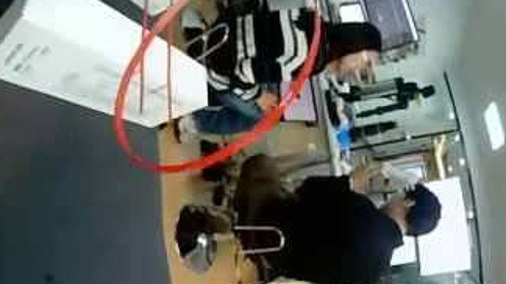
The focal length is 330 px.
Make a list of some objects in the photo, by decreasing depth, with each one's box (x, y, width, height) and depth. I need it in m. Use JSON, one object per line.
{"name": "computer monitor", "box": [339, 2, 28, 20], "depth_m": 2.326}
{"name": "white table", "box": [312, 73, 38, 102], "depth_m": 1.871}
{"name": "black stool", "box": [175, 204, 109, 69], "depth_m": 1.694}

